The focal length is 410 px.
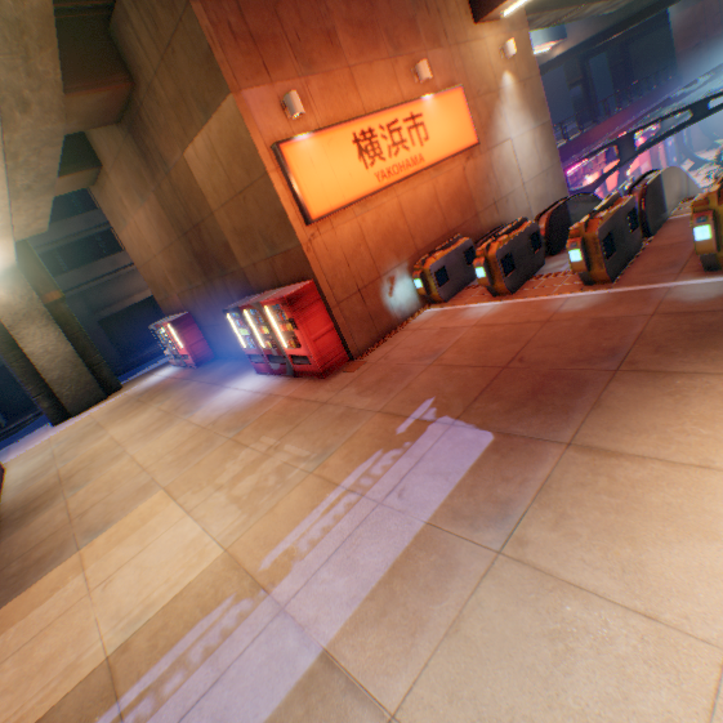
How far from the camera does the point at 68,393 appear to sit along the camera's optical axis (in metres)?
16.7

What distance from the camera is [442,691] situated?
2.92m

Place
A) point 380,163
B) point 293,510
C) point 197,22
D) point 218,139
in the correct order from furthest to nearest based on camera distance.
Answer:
point 380,163 > point 218,139 > point 197,22 > point 293,510

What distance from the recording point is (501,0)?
449 inches

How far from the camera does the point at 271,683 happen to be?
135 inches

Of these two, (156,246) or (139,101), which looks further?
(156,246)

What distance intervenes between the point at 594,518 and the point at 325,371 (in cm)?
627

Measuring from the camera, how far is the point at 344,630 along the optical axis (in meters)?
3.60

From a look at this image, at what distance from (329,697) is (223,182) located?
9.45 m

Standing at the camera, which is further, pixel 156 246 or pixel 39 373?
pixel 39 373

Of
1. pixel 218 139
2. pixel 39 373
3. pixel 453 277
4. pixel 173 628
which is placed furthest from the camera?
pixel 39 373

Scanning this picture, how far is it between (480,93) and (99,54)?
1018cm

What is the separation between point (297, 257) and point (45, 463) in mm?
10536

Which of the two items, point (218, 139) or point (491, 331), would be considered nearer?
point (491, 331)

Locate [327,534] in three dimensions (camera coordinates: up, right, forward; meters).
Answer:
(-1.96, -0.39, 4.73)

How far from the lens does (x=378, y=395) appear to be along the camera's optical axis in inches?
290

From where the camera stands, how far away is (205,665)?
382cm

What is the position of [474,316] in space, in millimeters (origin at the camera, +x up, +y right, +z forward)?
(970, 2386, 8869)

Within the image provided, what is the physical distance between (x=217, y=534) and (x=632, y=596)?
4670 mm

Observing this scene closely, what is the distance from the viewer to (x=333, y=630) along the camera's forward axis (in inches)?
143

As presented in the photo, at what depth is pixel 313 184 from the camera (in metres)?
8.43

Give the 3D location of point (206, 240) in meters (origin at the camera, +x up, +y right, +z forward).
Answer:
(3.42, -4.37, 11.31)

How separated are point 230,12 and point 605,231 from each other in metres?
7.92
